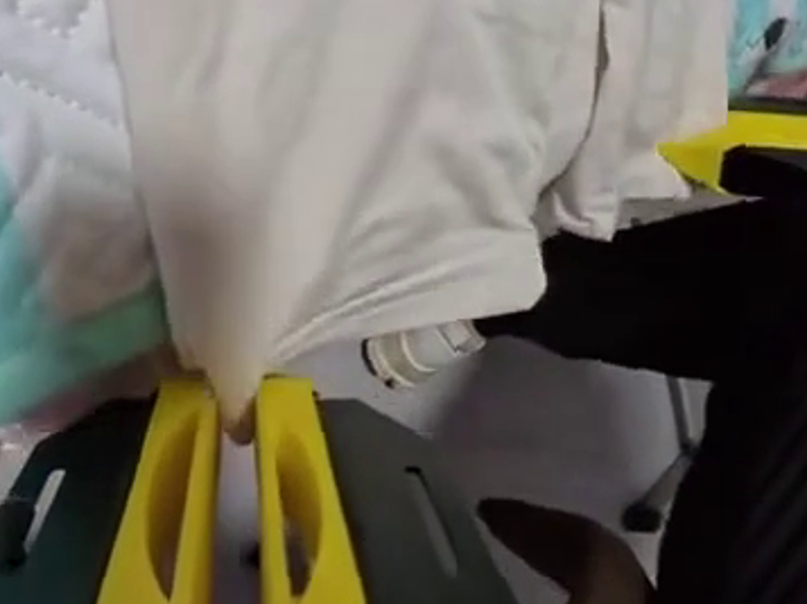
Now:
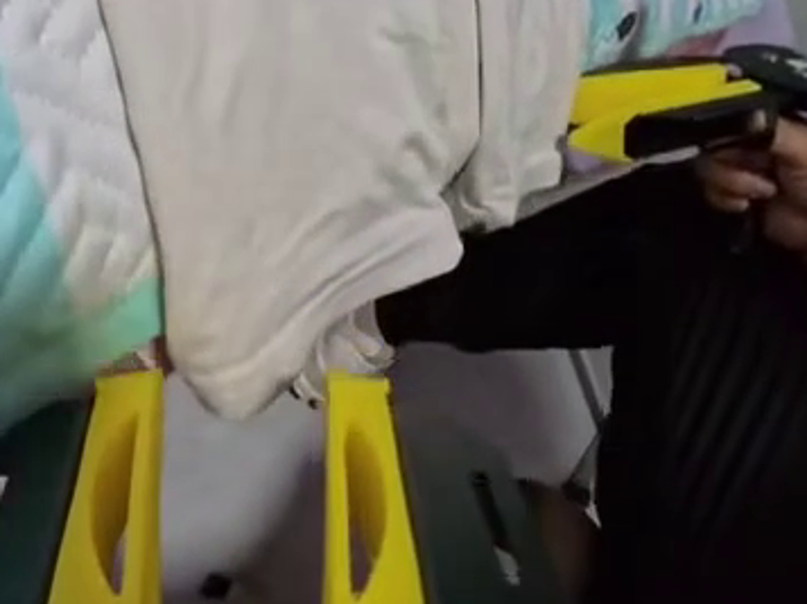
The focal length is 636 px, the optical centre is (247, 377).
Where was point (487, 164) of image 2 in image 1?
[593, 167]
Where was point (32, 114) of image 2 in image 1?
[3, 95]
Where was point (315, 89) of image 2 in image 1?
[376, 73]
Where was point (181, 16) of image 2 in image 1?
out of view
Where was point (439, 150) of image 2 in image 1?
[530, 155]
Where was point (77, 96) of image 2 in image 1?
[62, 73]
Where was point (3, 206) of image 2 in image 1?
out of view
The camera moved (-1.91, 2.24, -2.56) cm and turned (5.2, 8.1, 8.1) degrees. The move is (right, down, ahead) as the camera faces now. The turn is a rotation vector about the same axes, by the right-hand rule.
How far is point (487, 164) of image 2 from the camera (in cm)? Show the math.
Same point in image 1: (593, 167)
Lens distortion: too large to triangulate
Estimated depth ≈ 26.0 cm
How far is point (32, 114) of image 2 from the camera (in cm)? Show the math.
Same point in image 1: (3, 95)
Lens distortion: too large to triangulate
Estimated depth ≈ 12.6 cm
